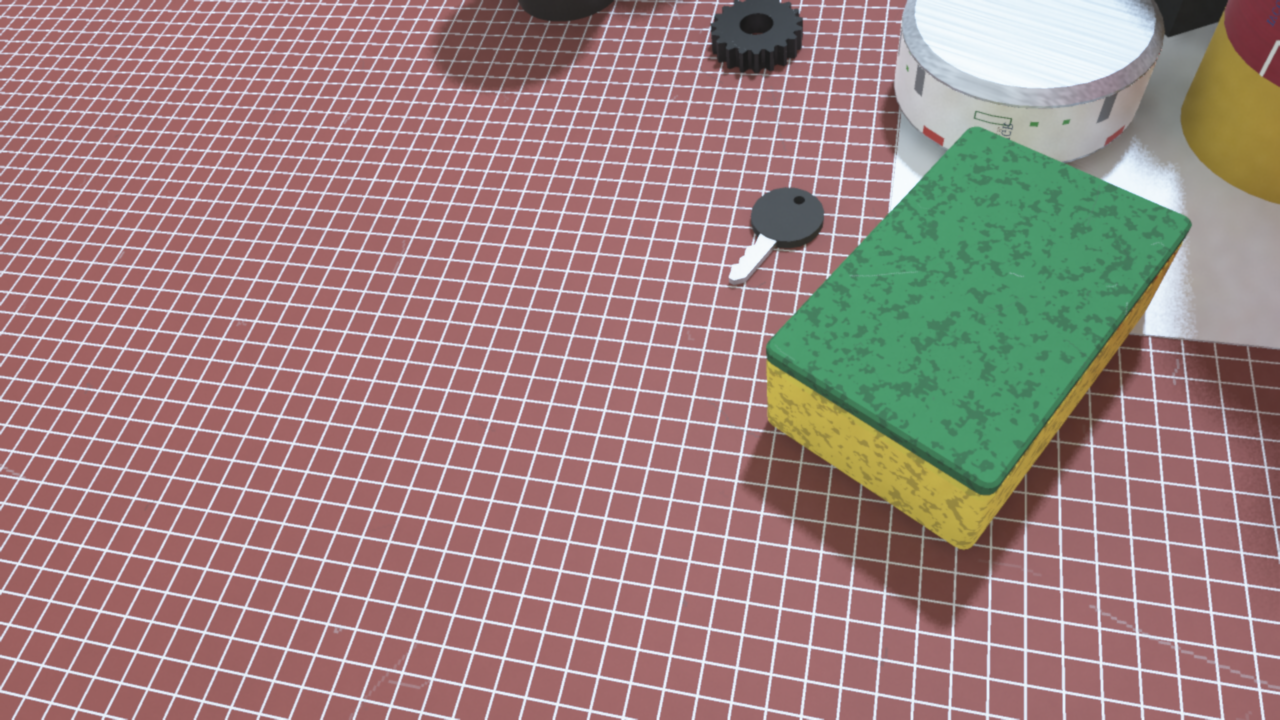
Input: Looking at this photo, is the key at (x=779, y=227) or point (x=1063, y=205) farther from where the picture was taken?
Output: The key at (x=779, y=227) is the farther one.
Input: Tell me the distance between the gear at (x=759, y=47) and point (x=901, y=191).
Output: Around 0.087 m, point to point.
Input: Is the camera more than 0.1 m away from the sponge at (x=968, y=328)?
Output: yes
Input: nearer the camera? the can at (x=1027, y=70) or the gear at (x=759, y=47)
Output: The can is closer.
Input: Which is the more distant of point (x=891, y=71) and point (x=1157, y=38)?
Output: Point (x=891, y=71).
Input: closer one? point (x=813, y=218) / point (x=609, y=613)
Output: Point (x=609, y=613) is in front.
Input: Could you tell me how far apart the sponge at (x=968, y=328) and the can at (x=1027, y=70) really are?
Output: They're about 0.111 m apart.
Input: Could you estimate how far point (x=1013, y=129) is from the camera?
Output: It's roughly 0.309 m from the lens.
